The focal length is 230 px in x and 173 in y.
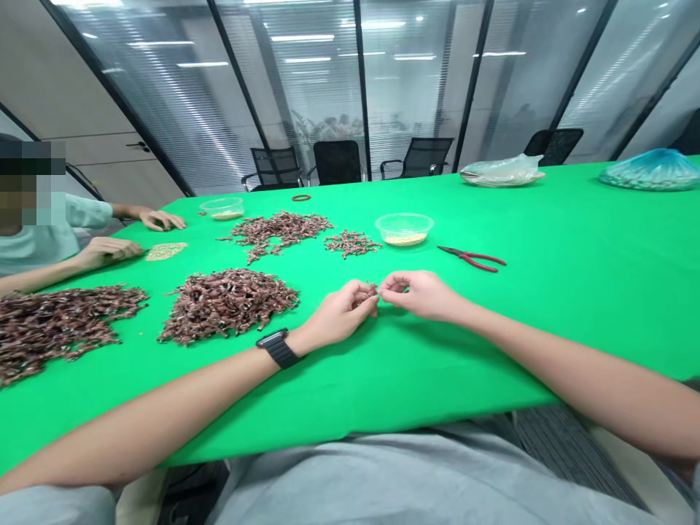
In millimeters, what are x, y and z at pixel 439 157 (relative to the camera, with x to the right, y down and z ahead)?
(853, -1323, 2109)

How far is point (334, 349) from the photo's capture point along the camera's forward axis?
0.319 m

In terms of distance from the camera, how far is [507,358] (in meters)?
0.278

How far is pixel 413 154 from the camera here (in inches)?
84.71

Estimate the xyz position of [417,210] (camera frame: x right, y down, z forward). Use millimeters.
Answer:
(230, -237, 765)

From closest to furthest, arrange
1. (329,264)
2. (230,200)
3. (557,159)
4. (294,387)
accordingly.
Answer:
(294,387) < (329,264) < (230,200) < (557,159)

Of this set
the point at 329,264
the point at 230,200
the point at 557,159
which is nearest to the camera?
the point at 329,264

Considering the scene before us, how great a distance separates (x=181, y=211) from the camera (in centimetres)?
98.5

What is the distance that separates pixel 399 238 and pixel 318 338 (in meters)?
0.373

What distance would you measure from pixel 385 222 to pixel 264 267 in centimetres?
32.2

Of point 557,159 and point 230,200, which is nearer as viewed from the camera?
point 230,200

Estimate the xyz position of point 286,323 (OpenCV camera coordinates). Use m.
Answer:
(-0.102, 0.133, 0.385)

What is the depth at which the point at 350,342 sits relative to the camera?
12.82 inches

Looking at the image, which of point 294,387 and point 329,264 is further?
point 329,264

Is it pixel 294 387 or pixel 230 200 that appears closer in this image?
pixel 294 387

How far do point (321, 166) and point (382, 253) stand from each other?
207.9 cm

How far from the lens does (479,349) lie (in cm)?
29.3

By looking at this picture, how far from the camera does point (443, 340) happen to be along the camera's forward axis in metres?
0.311

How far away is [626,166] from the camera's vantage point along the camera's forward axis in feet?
2.406

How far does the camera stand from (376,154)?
4144 mm

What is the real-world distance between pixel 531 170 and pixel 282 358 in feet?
3.713

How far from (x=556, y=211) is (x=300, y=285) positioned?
768mm

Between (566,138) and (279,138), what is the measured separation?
327.5 cm
